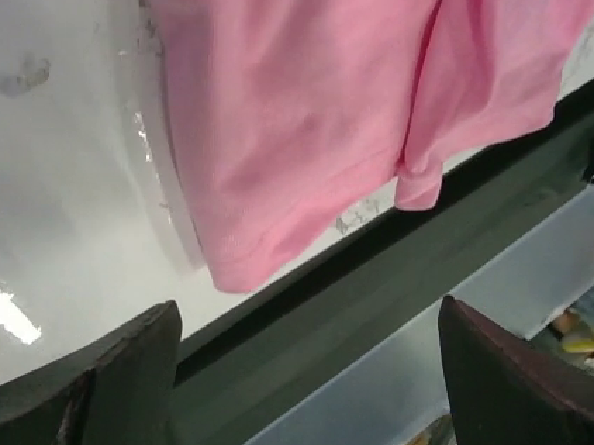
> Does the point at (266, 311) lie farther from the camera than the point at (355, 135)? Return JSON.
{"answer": true}
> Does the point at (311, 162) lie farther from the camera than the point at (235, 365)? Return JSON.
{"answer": false}
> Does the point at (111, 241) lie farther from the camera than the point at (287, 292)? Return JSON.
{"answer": false}
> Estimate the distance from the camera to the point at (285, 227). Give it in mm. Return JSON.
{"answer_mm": 192}
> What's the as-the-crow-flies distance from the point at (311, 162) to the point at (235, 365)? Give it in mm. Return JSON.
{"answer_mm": 140}
